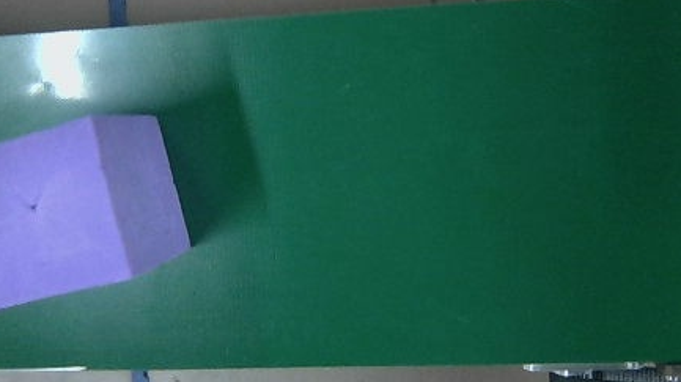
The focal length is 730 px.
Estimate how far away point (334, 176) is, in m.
0.304
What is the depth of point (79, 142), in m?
0.268
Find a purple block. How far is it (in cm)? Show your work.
Pixel: (65, 208)
Edges: (50, 127), (87, 288)
Apparent size = sqrt((87 - 50)^2 + (288 - 127)^2) = 165 px
True size: about 6.1 cm
Distance from the camera = focal length * true size / apparent size = 730 * 6.1 / 165 = 27.0 cm
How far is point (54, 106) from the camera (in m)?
0.315
